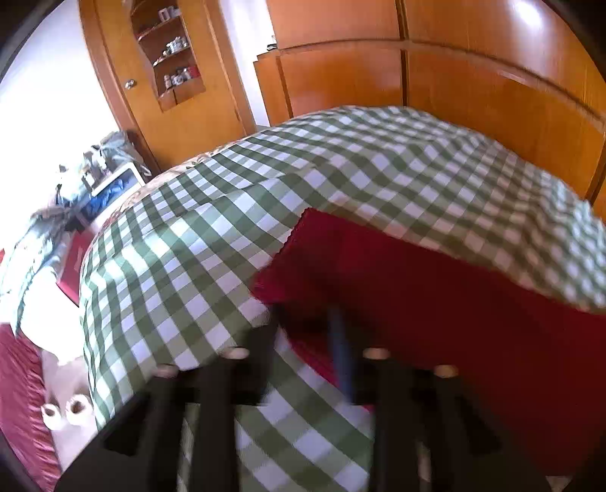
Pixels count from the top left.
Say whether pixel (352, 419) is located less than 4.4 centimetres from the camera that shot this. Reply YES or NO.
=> NO
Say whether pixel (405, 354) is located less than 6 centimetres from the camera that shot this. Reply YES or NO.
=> NO
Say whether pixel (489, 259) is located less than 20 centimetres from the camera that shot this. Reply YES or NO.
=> YES
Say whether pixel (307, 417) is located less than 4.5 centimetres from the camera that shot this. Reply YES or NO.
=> NO
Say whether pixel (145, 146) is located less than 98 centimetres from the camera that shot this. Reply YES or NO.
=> NO
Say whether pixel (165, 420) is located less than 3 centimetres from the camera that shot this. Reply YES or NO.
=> NO
